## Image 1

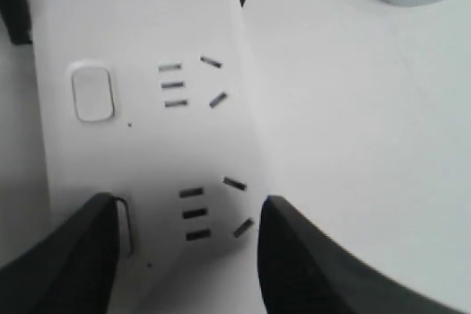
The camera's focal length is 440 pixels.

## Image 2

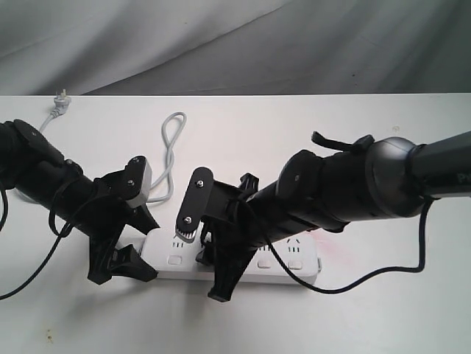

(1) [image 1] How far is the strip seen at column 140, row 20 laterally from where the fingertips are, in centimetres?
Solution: 1.5 to the left
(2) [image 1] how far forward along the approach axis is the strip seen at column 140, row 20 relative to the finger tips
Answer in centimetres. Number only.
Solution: 4.3
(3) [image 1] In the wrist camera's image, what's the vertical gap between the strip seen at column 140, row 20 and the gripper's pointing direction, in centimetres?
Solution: 5.6 up
